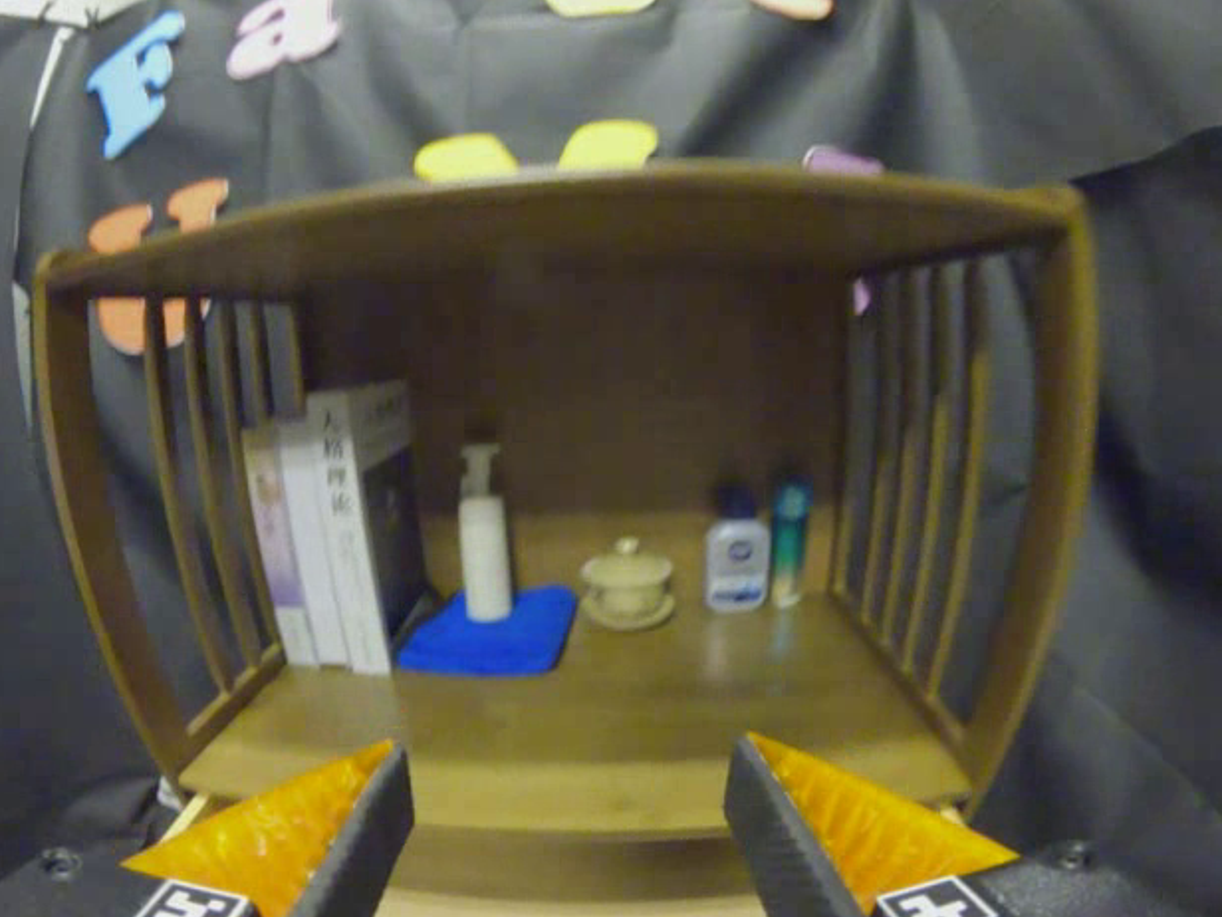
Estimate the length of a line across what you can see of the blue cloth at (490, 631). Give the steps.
Actual size ≈ 13.5 cm
Edges: (415, 631), (568, 631)
Size in pixels = 568 - 415 = 153 px
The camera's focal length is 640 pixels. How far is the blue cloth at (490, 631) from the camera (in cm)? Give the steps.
Depth = focal length · actual size / size in pixels = 640 · 13.5 / 153 = 56.5 cm
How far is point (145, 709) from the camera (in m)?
0.328
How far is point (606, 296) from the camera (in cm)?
56.4
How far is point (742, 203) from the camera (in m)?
0.258
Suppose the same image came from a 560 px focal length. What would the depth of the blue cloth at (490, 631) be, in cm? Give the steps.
Depth = focal length · actual size / size in pixels = 560 · 13.5 / 153 = 49.4 cm
